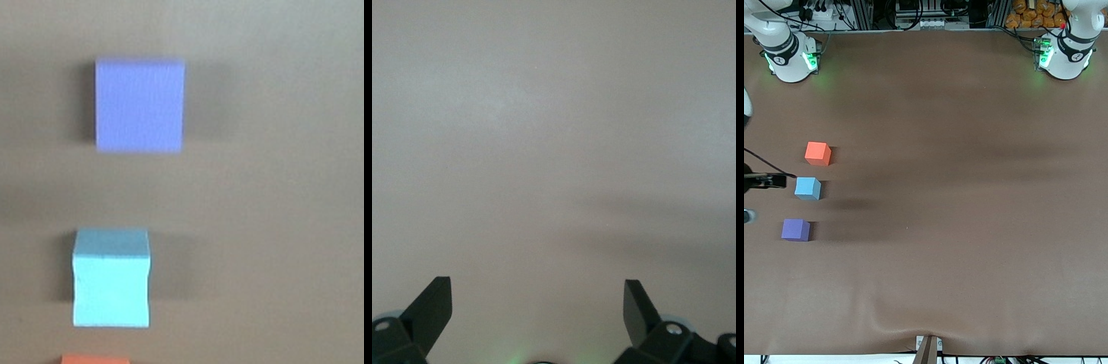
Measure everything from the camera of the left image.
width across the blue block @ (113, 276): 57 mm
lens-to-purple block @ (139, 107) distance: 376 mm
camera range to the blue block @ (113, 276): 417 mm
